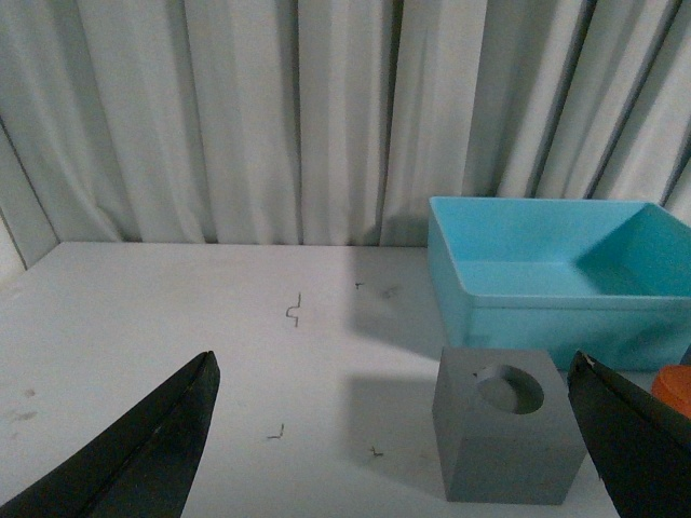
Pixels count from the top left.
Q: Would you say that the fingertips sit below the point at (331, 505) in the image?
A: no
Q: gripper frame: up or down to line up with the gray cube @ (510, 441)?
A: down
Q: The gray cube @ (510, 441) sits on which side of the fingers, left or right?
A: right
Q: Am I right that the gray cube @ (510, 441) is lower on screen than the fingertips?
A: yes
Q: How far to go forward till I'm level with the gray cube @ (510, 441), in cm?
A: 11.4
